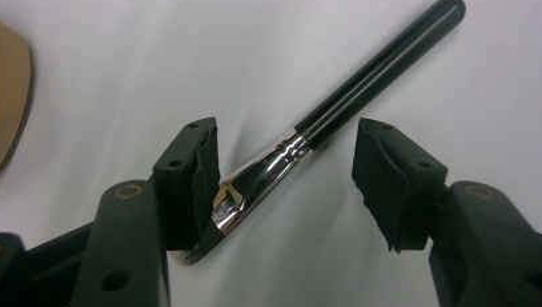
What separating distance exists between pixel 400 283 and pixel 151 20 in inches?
5.56

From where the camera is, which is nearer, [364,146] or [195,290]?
[364,146]

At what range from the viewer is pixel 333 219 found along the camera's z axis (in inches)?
4.42

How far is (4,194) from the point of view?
0.117 m

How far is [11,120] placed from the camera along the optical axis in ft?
0.346

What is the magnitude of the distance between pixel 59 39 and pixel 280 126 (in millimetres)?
96

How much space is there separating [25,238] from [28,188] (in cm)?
2.1

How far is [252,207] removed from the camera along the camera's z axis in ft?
0.354

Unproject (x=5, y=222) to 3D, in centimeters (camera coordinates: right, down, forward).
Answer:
(-11.0, 2.8, 11.7)

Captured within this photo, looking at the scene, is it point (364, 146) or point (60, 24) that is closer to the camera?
point (364, 146)

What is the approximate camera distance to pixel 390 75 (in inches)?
4.09

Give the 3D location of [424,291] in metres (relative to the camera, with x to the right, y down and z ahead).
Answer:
(0.059, 0.053, 0.111)

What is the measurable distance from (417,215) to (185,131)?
7.0 cm

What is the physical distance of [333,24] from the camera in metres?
0.110

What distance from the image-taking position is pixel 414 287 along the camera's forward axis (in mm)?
111

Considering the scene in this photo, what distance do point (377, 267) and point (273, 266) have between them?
40 millimetres

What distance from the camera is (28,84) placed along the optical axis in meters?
0.111

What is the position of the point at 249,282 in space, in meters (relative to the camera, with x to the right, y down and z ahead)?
(-0.009, 0.051, 0.114)

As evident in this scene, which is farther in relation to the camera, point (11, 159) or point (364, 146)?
point (11, 159)

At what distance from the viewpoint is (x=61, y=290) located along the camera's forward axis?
61 mm

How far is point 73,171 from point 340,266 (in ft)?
0.372
